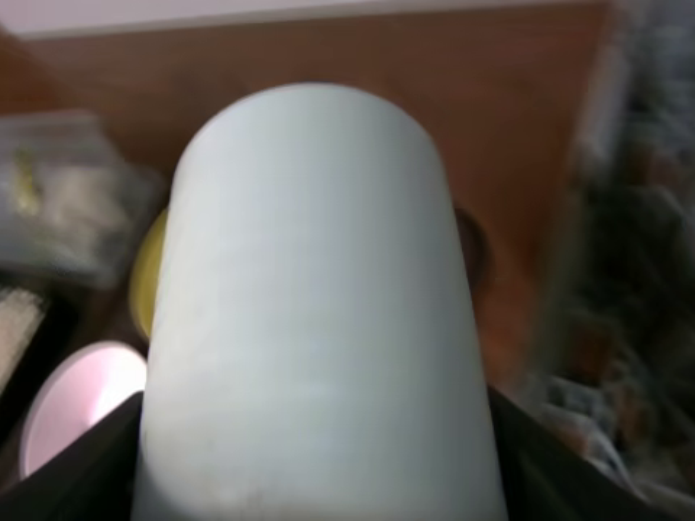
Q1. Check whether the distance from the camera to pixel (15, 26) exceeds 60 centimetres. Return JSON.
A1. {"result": true}

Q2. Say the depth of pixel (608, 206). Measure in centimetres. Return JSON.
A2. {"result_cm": 32}

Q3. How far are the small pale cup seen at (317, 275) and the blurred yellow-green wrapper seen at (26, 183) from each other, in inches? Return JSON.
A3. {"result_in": 22}

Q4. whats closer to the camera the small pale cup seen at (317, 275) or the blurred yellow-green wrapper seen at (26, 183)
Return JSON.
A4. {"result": "small pale cup"}

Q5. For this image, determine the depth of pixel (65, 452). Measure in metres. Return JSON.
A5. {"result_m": 0.06}

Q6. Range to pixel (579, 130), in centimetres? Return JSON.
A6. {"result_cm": 36}

